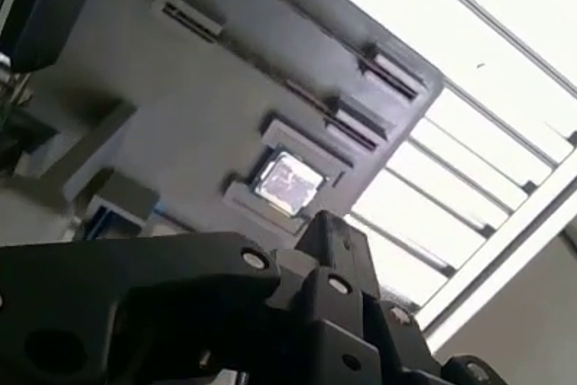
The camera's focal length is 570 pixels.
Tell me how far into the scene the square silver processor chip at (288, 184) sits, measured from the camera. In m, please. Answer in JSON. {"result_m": 0.352}
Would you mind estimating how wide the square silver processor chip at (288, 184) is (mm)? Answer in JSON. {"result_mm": 35}
